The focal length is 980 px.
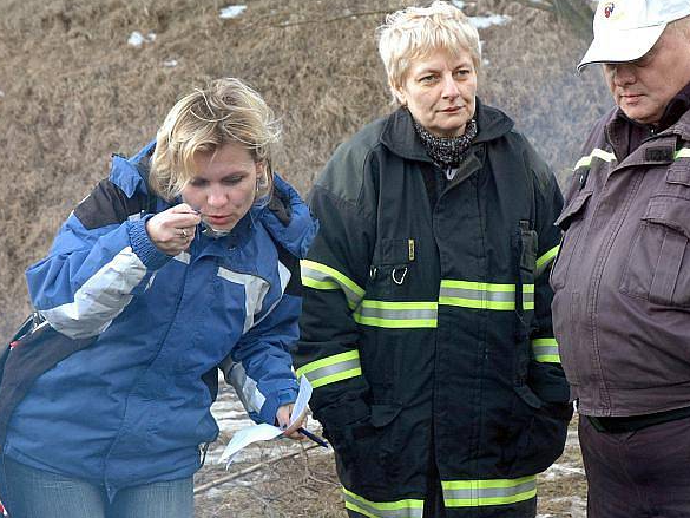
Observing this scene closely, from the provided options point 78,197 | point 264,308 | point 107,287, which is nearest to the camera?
point 107,287

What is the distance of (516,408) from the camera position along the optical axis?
9.57ft

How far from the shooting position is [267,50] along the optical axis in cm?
1508

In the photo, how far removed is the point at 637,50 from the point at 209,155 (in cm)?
116

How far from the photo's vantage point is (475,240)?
288 cm

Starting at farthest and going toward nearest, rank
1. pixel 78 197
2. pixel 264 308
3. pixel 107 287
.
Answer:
pixel 78 197 → pixel 264 308 → pixel 107 287

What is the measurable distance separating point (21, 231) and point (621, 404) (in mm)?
12208

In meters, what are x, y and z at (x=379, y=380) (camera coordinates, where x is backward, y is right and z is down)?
(-2.90, 0.10, 0.36)

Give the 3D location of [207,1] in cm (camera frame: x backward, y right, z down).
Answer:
(-1621, -229, -426)

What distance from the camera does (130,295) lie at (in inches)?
96.6

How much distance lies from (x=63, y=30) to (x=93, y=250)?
578 inches

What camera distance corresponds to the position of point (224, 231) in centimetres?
267

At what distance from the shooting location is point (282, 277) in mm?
2866

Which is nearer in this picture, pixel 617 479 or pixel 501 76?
pixel 617 479

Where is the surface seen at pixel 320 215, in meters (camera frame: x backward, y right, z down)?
(-2.95, -0.07, -0.13)

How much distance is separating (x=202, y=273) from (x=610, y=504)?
1.31 m

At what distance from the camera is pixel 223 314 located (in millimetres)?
2707

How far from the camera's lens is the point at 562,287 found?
107 inches

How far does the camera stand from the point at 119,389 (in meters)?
2.61

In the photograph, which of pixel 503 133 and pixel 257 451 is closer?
pixel 503 133

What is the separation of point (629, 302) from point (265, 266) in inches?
39.0

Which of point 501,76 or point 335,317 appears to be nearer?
point 335,317

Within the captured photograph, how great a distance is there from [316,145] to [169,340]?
37.4ft
